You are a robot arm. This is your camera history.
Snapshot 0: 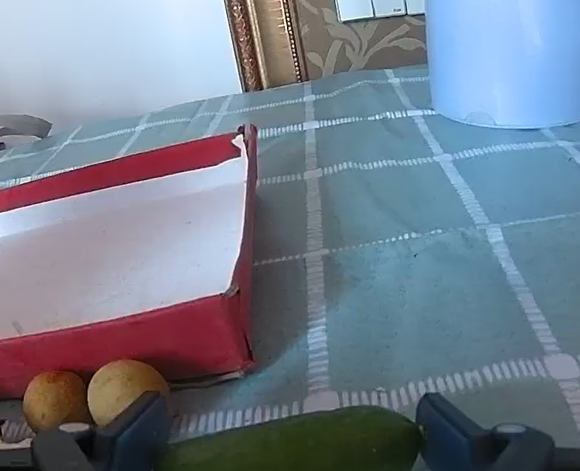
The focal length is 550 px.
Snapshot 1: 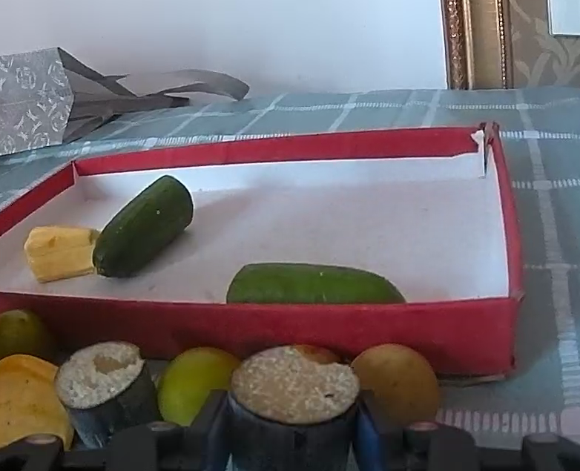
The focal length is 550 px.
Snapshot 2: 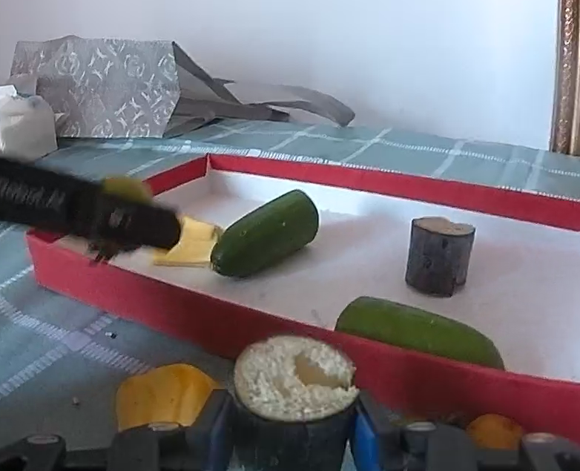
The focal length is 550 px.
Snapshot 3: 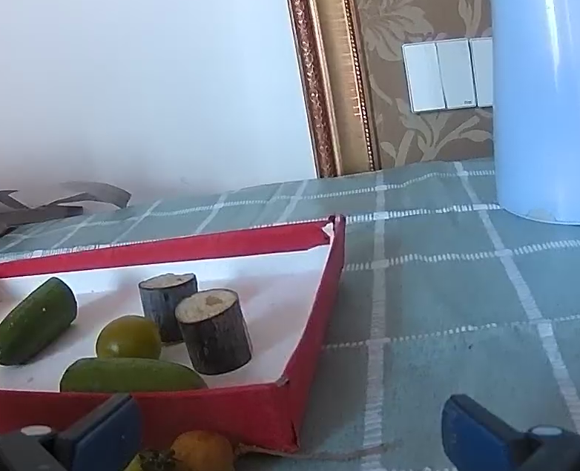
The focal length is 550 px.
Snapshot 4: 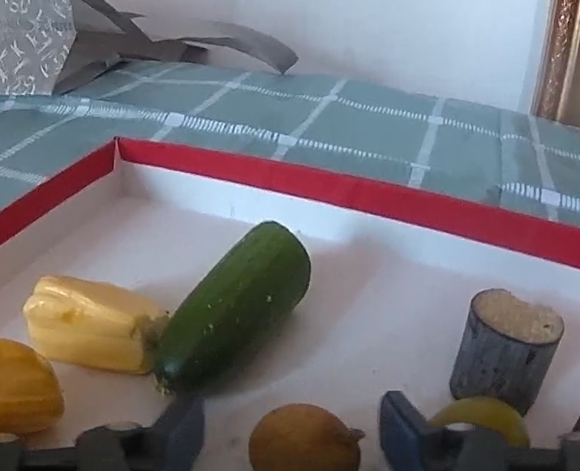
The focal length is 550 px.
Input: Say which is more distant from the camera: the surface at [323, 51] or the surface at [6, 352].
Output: The surface at [323, 51].
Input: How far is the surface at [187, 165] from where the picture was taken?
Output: Around 28.9 cm.
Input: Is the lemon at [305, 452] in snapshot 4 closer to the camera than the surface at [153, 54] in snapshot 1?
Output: Yes.
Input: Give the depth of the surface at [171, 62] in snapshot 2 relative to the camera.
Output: Around 60.6 cm.
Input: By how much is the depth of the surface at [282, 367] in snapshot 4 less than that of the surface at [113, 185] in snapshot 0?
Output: 16.6 cm.
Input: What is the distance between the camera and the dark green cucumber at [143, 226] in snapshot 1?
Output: Around 30.5 cm.
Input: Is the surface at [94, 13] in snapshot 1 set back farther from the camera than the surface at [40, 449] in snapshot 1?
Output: Yes.
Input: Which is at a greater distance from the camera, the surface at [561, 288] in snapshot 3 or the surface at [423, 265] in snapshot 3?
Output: The surface at [423, 265] in snapshot 3.
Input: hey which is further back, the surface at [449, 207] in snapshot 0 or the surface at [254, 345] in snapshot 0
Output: The surface at [449, 207] in snapshot 0.
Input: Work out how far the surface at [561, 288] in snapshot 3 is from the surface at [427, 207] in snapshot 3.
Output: Around 19.7 cm.
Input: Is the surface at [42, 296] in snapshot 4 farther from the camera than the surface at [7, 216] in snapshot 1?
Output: No.
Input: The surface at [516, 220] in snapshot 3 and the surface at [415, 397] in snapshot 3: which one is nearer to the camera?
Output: The surface at [415, 397] in snapshot 3.
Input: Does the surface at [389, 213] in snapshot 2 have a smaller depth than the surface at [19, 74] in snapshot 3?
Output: Yes.
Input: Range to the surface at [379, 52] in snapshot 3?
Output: Around 68.1 cm.
